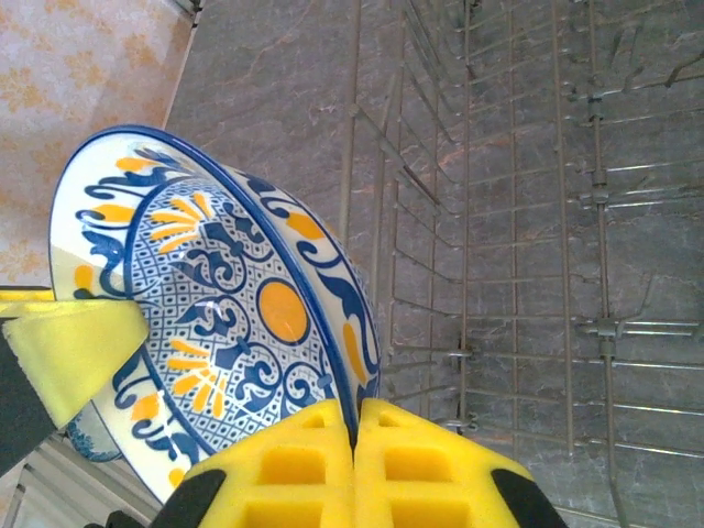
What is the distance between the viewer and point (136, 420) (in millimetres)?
153

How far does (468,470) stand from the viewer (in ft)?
0.21

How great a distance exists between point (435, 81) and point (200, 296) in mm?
383

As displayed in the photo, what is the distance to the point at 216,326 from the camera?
161 millimetres

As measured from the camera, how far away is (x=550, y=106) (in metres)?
0.39

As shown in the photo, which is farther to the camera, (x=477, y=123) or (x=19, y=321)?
(x=477, y=123)

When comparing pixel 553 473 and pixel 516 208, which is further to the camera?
pixel 516 208

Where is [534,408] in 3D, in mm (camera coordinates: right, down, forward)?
(144, 121, 348)

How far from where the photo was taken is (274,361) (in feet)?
0.51

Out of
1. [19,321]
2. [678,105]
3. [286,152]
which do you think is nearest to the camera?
[19,321]

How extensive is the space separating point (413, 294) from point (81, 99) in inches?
21.99

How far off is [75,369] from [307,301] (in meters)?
0.09

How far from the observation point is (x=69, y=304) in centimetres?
13.9

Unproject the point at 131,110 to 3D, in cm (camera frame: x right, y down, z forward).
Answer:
(-35.9, -23.9, 68.0)

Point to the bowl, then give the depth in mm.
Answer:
(221,319), 160 mm

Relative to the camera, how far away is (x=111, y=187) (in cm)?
12.3

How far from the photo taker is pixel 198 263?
0.502 feet

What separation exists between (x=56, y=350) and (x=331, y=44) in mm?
504
